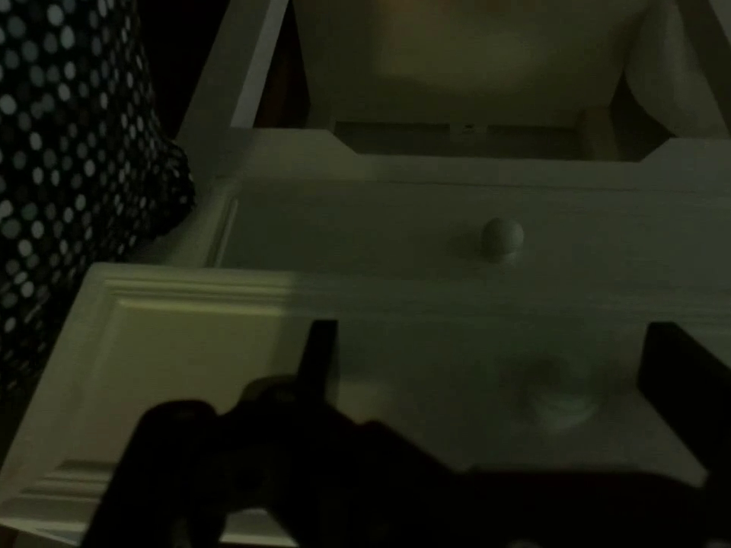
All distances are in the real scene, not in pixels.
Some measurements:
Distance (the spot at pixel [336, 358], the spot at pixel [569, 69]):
22.4 inches
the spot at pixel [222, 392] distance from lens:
6.5 inches
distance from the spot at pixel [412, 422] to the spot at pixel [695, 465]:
3.0 inches
